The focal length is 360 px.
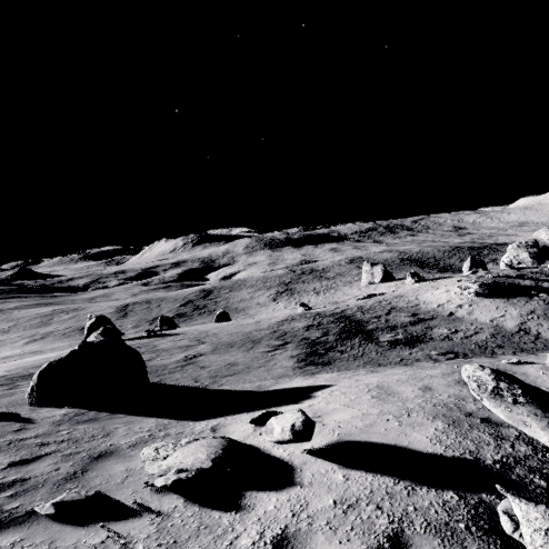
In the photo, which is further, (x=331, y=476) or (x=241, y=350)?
(x=241, y=350)

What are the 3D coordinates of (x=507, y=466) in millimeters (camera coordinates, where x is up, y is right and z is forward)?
(-2486, 3016, 4860)

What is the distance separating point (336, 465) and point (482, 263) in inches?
3024

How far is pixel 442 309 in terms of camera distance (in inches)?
1106

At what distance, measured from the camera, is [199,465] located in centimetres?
523

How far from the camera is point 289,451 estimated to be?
235 inches

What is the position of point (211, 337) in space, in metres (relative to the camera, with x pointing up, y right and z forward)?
(-3.99, -4.02, 22.72)

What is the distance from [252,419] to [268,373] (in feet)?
21.0

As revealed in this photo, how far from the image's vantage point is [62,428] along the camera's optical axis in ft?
25.4

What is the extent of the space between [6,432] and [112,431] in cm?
217

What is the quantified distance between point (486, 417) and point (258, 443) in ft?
13.5

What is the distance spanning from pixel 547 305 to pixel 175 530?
3012cm

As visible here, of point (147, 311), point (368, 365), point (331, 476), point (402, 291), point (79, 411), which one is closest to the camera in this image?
point (331, 476)

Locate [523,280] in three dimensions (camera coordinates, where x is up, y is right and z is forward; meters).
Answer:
(-0.57, 23.93, 35.06)

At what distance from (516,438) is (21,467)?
7.78 metres

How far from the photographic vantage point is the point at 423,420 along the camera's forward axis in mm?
6633

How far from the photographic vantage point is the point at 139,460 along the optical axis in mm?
6096

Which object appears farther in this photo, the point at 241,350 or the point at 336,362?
the point at 241,350

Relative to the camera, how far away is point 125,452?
253 inches

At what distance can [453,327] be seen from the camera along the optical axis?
23.0 m

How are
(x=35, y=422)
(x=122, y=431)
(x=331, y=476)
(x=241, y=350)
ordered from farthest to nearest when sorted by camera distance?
1. (x=241, y=350)
2. (x=35, y=422)
3. (x=122, y=431)
4. (x=331, y=476)

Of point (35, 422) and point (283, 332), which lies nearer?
point (35, 422)

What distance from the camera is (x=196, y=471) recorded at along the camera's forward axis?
5.22 metres
